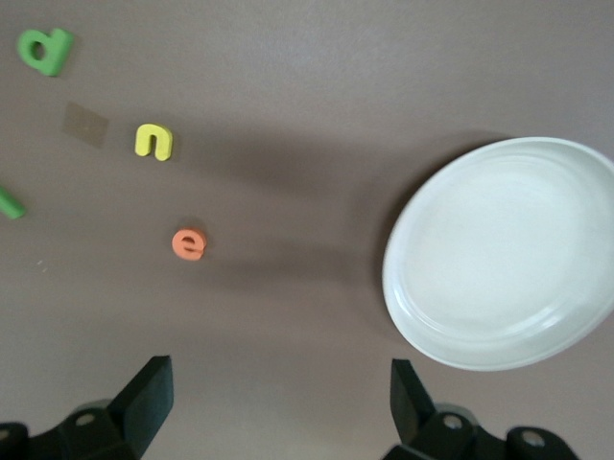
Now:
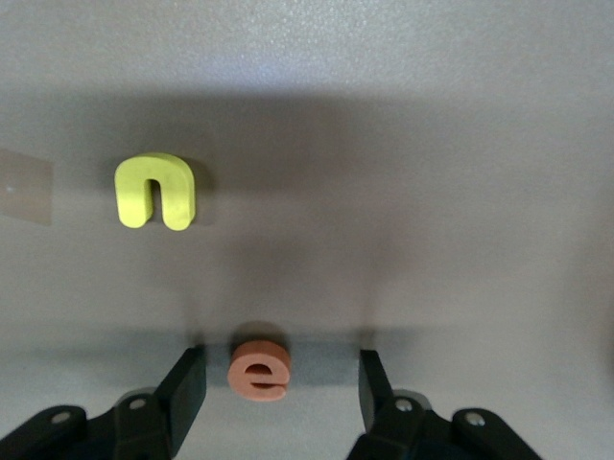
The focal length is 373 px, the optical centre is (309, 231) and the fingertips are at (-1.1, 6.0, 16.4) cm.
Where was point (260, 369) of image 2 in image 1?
[189, 240]
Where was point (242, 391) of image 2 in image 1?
[178, 252]
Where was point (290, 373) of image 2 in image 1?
[204, 244]
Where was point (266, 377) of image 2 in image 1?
[191, 245]
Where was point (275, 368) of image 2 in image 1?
[197, 240]
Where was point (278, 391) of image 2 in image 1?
[197, 254]
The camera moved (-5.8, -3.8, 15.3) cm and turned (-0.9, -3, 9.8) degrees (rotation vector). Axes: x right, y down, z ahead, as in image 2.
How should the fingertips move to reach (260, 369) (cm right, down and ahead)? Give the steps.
Match in image 1: (189, 240)
Lens distortion: small
Without the rotation = (189, 240) rotated by (0.9, 3, -9.8) degrees = (213, 252)
Parallax in y = 252 − 369 = -117 px
Pixels from centre = 252 − 231 = 21 px
Depth = (focal length × move down − pixels from centre × move ahead) / parallax = (373 × (-3.8) − 21 × 15.3) / (-117) = (-1417.4 − 321.3) / (-117) = -1738.7 / (-117) = 14.9 cm
Right of the camera = (x − centre x) × depth / focal length = (260 − 309) × 14.9 / 373 = -2.0 cm
Down from the camera = (y − centre y) × depth / focal length = (369 − 231) × 14.9 / 373 = 5.5 cm
Offset = (right, down, depth) − fingertips = (-2.0, 5.5, 14.9) − (-1.1, 6.0, 16.4) = (-0.9, -0.5, -1.5) cm
Between the fingers? yes
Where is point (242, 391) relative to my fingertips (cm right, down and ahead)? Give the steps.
Match in image 1: (178, 252)
Lens distortion: small
Without the rotation = (178, 252) rotated by (0.9, 3, -9.8) degrees = (204, 266)
Parallax in y = 266 − 391 = -125 px
Pixels from centre = 266 − 231 = 35 px
Depth = (focal length × move down − pixels from centre × move ahead) / parallax = (373 × (-3.8) − 35 × 15.3) / (-125) = (-1417.4 − 535.5) / (-125) = -1952.9 / (-125) = 15.6 cm
Right of the camera = (x − centre x) × depth / focal length = (242 − 309) × 15.6 / 373 = -2.8 cm
Down from the camera = (y − centre y) × depth / focal length = (391 − 231) × 15.6 / 373 = 6.7 cm
Offset = (right, down, depth) − fingertips = (-2.8, 6.7, 15.6) − (-1.1, 6.0, 16.4) = (-1.7, 0.7, -0.8) cm
Between the fingers? yes
